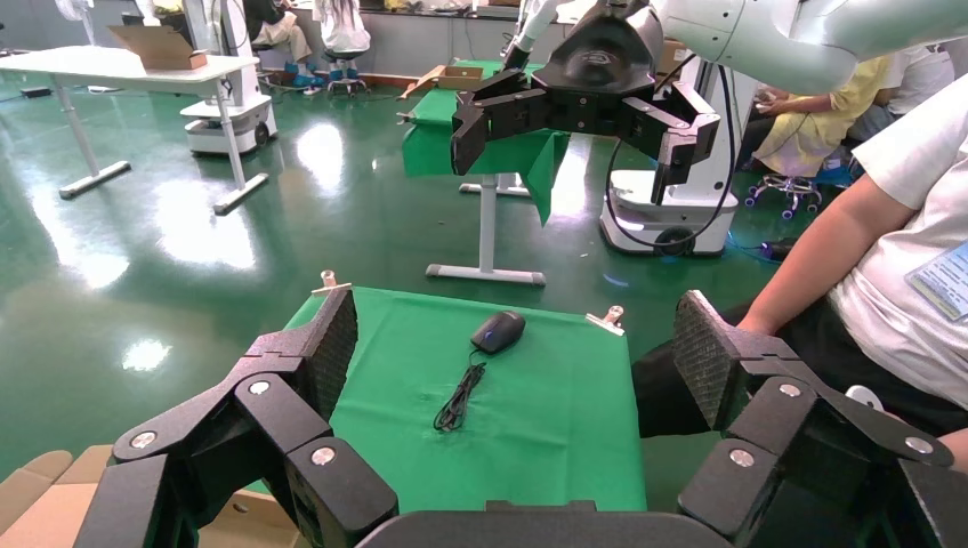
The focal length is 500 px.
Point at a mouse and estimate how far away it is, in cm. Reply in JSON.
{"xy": [498, 331], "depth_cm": 83.7}
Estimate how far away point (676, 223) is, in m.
2.376
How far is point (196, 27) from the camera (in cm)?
313.1
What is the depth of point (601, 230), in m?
2.624
